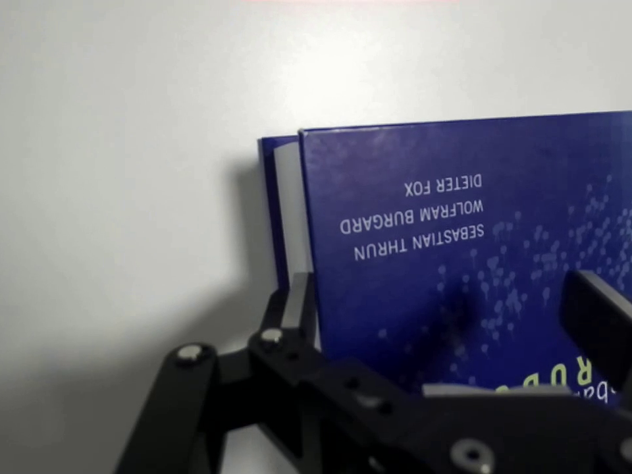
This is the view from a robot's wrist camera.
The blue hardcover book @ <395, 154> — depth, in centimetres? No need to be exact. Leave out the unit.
16
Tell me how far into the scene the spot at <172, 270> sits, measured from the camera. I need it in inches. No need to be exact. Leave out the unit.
7
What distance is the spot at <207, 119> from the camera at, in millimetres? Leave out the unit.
167
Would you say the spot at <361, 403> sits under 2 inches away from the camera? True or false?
False
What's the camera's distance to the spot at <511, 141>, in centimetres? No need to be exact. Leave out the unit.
18
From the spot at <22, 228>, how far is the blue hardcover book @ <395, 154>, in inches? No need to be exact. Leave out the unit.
5
